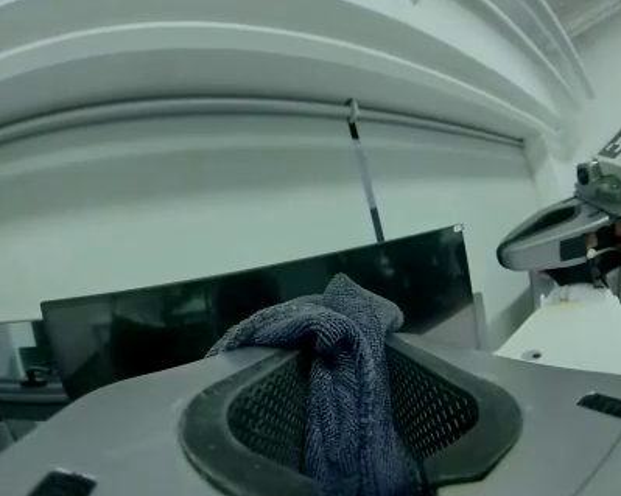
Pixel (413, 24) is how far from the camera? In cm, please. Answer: Depth: 63.2 cm.
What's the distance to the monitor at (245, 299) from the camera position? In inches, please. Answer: That's 10.0 in.
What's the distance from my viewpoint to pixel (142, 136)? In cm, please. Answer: 60.8 cm or so.
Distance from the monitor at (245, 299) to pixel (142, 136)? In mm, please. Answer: roughly 696 mm
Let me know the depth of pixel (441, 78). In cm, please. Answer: Around 81.0 cm.
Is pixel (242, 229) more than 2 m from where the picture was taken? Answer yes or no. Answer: no
